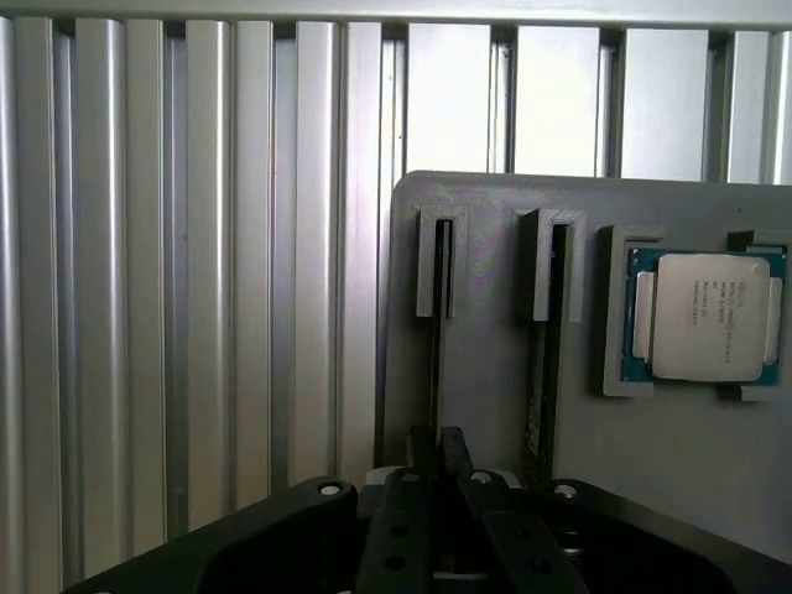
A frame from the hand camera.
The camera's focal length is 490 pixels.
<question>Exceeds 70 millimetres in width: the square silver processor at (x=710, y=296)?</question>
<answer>No.</answer>
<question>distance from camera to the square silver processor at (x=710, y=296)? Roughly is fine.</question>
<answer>158 millimetres.</answer>
